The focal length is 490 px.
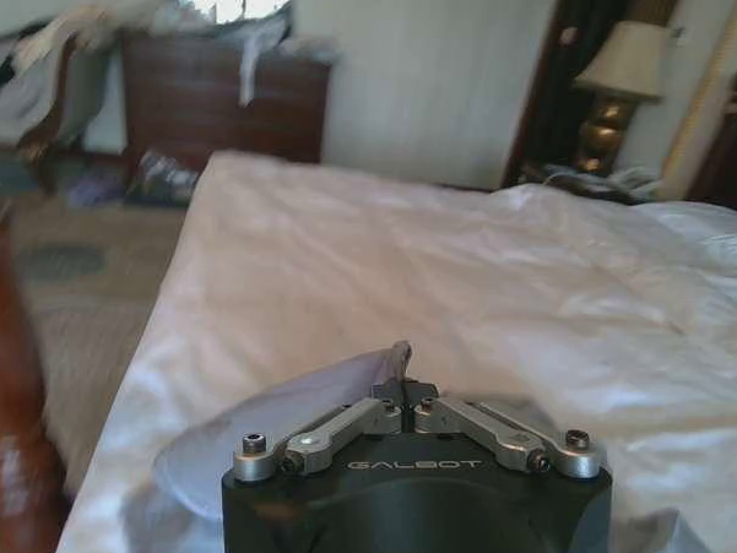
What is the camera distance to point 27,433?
2.075 ft

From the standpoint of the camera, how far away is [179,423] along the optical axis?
1.900 ft

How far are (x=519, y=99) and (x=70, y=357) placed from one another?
3.438 metres

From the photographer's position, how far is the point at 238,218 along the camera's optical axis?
1.167m

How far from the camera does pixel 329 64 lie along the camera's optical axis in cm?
286.5

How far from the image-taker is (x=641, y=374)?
846 millimetres

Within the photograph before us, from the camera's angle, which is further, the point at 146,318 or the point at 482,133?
the point at 482,133

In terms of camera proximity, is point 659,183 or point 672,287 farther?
point 659,183

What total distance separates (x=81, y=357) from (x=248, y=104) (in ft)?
6.088

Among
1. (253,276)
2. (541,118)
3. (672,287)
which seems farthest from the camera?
(541,118)

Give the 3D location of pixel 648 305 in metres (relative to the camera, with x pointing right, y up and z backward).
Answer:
(0.647, -0.068, -1.106)

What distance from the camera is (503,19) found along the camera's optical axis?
11.218ft

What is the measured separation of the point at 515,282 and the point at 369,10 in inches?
109.56

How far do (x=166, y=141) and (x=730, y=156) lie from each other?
289.0 centimetres

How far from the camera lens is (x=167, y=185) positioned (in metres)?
2.859

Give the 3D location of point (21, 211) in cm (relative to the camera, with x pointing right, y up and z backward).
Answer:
(-172.9, 32.4, -240.9)

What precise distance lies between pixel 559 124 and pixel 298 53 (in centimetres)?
201.7

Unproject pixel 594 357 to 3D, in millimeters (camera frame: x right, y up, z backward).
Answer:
(410, -147, -869)

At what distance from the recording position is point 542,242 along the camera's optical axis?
4.634 ft

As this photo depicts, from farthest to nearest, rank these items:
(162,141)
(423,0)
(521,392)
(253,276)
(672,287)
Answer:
1. (423,0)
2. (162,141)
3. (672,287)
4. (253,276)
5. (521,392)

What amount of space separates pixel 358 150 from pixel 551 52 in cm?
156.0

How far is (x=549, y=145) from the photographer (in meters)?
3.727
